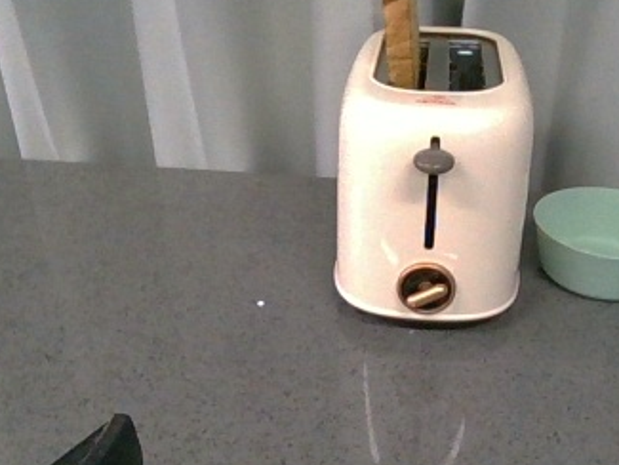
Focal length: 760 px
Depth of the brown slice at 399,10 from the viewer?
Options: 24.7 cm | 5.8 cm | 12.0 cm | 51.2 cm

51.2 cm

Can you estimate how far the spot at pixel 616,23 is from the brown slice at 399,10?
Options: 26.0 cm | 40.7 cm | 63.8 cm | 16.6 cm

26.0 cm

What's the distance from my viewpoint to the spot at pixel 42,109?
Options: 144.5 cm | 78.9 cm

78.9 cm

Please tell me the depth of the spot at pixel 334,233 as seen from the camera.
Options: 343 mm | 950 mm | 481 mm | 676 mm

676 mm

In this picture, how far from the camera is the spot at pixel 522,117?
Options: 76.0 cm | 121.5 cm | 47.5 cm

47.5 cm

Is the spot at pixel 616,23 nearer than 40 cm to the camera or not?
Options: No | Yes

No

